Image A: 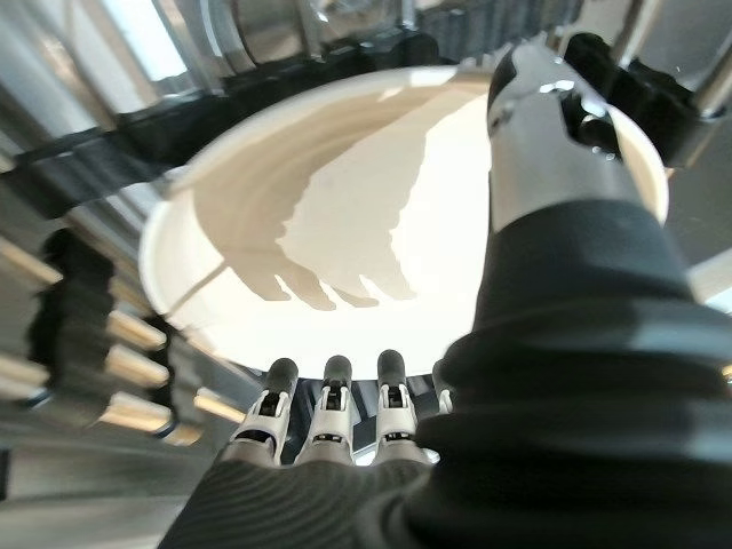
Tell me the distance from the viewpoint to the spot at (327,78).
Roughly 11.7 cm from the viewpoint.
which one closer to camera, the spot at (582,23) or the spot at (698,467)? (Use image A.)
The spot at (698,467) is in front.
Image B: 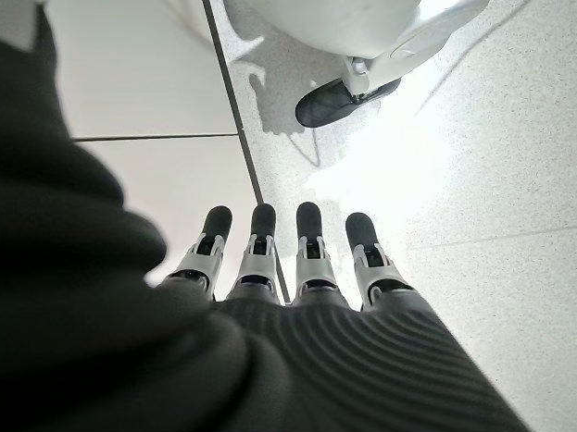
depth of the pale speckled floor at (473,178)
It's roughly 49.6 cm from the lens.
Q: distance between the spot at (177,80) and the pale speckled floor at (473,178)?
48.9 cm
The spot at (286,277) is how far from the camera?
Looks like 60.2 cm.
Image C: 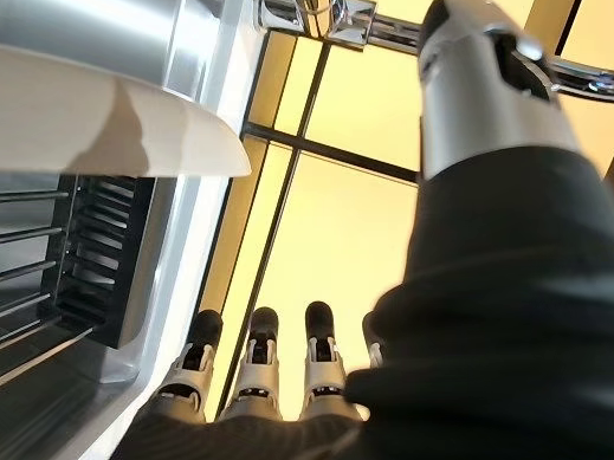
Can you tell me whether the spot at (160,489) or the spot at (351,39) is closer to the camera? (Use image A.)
The spot at (351,39) is the nearer one.
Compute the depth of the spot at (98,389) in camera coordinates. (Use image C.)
Its depth is about 32.2 cm.
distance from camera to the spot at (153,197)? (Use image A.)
About 12.8 cm from the camera.
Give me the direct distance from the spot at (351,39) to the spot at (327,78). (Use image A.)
I get 1.3 cm.
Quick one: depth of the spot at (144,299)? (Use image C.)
I'd say 34.0 cm.
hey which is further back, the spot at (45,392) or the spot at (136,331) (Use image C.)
the spot at (136,331)
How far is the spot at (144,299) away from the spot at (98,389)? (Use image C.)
Estimated: 8.7 cm.
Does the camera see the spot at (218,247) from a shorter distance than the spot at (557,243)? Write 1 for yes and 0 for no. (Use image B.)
1
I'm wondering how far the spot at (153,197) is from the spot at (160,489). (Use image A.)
Approximately 15.6 cm.
